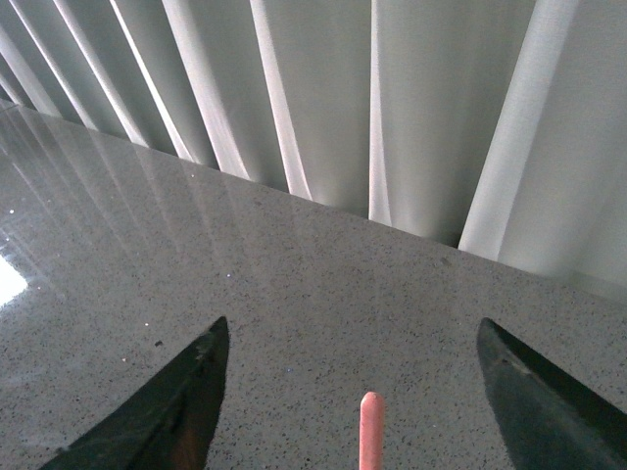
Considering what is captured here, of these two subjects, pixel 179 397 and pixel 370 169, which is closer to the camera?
pixel 179 397

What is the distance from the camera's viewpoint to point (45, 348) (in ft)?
1.44

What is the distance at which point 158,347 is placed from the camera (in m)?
0.42

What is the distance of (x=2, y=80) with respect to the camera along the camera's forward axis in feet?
3.31

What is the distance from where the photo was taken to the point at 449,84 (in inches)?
14.30

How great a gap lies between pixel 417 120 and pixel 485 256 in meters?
0.18

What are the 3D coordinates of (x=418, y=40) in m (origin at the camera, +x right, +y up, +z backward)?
(0.090, 0.171, -0.331)

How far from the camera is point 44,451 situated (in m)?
0.35

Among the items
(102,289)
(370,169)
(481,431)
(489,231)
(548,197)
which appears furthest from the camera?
(102,289)

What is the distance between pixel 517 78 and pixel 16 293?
0.63 meters

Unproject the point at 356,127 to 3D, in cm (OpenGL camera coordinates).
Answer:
(5.1, 13.6, -47.0)

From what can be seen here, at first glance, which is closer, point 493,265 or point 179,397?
point 179,397

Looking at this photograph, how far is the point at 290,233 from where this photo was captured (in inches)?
20.77

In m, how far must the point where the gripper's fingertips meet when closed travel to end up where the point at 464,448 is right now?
0.27

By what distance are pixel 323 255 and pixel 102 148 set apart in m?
0.61

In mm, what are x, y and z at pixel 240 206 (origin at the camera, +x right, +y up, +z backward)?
(-112, 52, -592)

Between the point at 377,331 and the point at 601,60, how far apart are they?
286 millimetres

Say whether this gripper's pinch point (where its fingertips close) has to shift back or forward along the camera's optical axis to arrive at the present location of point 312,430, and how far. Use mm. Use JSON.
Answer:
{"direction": "forward", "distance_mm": 232}

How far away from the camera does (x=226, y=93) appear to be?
52.7 cm

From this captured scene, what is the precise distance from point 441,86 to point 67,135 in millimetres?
887

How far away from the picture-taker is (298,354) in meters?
0.39

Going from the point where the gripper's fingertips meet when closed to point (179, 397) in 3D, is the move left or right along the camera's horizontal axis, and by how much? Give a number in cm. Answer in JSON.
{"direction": "left", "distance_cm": 3.3}

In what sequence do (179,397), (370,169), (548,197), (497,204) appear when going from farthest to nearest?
(370,169)
(497,204)
(548,197)
(179,397)

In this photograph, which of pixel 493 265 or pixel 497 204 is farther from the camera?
pixel 493 265

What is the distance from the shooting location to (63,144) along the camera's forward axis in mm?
868

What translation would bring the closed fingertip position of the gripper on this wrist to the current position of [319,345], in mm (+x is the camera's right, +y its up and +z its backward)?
(-2, -84, -293)

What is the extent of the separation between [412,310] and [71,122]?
3.140ft
